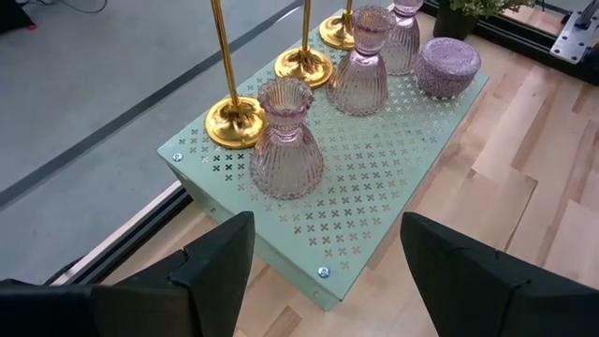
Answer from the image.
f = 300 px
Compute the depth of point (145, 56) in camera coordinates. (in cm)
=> approximately 180.3 cm
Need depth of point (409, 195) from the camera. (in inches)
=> approximately 10.7 in
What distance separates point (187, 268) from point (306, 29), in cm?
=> approximately 30.3 cm
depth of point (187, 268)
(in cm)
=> approximately 6.5 cm
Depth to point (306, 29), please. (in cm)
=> approximately 31.5 cm
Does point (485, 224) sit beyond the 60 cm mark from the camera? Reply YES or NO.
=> NO
